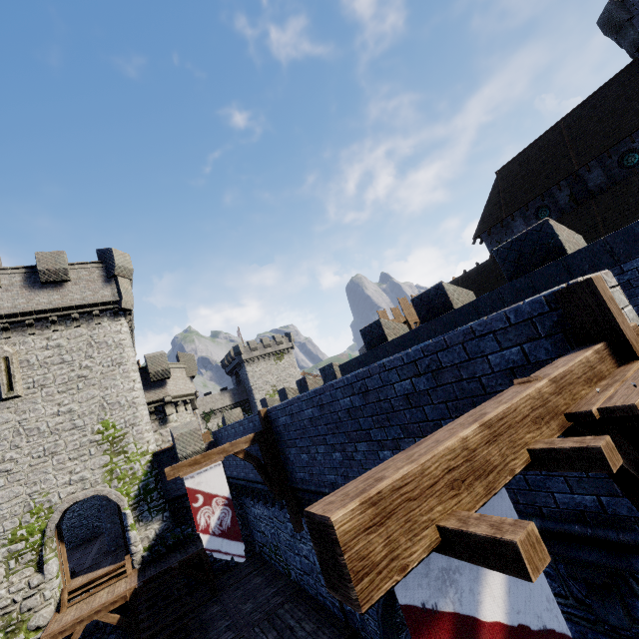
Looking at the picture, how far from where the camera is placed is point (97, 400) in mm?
17641

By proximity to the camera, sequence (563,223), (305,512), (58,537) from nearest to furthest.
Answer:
(305,512) < (58,537) < (563,223)

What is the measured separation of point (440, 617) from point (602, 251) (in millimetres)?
6698

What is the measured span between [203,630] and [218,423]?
1663 inches

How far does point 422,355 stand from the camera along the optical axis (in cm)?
500

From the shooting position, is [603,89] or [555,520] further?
[603,89]

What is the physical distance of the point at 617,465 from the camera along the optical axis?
61.7 inches

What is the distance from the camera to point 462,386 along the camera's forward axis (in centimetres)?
451

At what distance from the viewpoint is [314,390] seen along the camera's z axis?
8070mm

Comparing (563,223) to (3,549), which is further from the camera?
(563,223)

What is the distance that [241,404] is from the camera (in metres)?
55.6

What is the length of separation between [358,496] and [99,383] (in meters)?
21.0

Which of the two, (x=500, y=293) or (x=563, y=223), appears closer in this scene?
(x=500, y=293)

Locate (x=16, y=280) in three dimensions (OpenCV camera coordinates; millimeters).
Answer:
(-16716, -2176, 17625)

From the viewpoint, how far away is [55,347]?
17.6 metres

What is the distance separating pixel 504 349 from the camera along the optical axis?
393 centimetres

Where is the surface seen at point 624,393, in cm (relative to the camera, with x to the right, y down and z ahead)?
(200, 49, 210)

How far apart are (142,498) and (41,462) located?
5.09 meters

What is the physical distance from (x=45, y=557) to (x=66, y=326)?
11.2 m

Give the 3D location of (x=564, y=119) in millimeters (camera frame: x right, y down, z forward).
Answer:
(20954, -17113, 27312)

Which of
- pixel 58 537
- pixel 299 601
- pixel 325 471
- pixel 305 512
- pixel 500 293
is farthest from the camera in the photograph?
pixel 58 537

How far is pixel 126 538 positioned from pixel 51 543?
3289 millimetres

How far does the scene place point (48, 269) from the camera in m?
18.1
